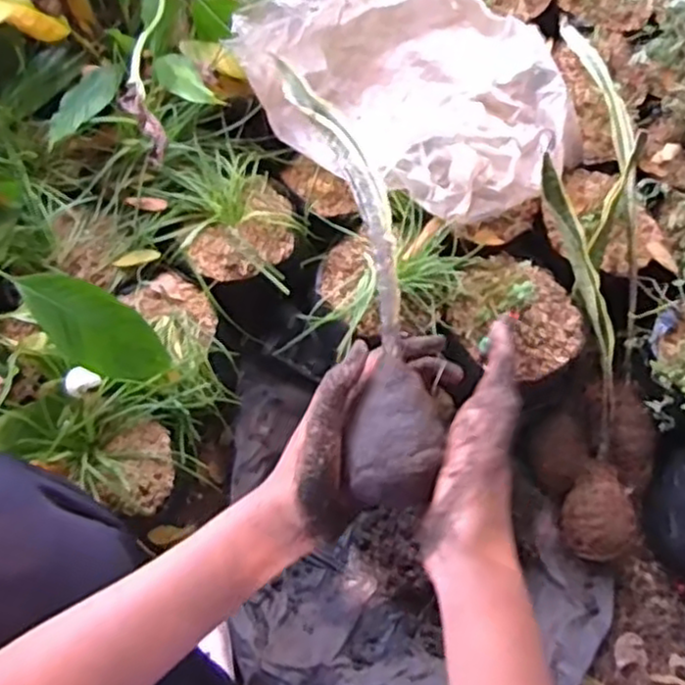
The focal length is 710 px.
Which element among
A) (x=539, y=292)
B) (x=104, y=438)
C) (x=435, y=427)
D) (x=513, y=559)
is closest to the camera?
(x=513, y=559)

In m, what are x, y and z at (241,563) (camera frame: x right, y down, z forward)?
(-0.059, 0.126, 0.425)

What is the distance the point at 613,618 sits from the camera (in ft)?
2.746

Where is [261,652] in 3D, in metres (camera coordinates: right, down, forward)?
(-0.084, 0.311, 0.758)

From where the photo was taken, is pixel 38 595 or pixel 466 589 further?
pixel 38 595

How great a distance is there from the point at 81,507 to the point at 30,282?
0.662 feet

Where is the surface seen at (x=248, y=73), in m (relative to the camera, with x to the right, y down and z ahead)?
(-0.111, -0.317, 0.798)

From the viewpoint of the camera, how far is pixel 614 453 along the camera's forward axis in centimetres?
83.0

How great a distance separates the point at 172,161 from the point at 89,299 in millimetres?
295

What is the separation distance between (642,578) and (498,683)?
55.9cm

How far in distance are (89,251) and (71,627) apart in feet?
1.697

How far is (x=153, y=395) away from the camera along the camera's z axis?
2.403 ft

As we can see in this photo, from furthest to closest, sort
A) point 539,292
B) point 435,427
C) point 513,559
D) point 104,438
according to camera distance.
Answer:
point 539,292, point 104,438, point 435,427, point 513,559

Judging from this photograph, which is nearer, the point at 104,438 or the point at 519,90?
the point at 104,438

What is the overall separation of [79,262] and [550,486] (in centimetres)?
62.4

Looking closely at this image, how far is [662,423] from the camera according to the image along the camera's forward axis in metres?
0.825

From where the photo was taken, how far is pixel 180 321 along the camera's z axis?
787 mm

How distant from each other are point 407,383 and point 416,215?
409 mm

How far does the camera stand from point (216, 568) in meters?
0.420

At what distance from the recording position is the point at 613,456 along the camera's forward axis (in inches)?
32.73

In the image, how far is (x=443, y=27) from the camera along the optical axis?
35.19 inches

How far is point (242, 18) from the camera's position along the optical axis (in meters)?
0.808

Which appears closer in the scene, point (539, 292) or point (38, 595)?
point (38, 595)
